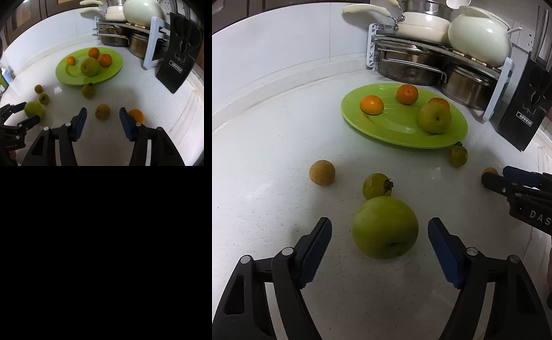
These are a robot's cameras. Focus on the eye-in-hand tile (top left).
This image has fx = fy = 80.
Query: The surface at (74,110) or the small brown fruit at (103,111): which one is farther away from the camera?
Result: the surface at (74,110)
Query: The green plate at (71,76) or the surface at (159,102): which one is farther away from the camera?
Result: the green plate at (71,76)
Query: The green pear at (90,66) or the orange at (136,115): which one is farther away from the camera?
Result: the green pear
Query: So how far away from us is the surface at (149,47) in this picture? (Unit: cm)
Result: 15.8 centimeters
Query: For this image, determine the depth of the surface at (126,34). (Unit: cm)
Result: 29.6 centimeters
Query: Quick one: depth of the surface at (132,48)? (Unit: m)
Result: 0.280 meters
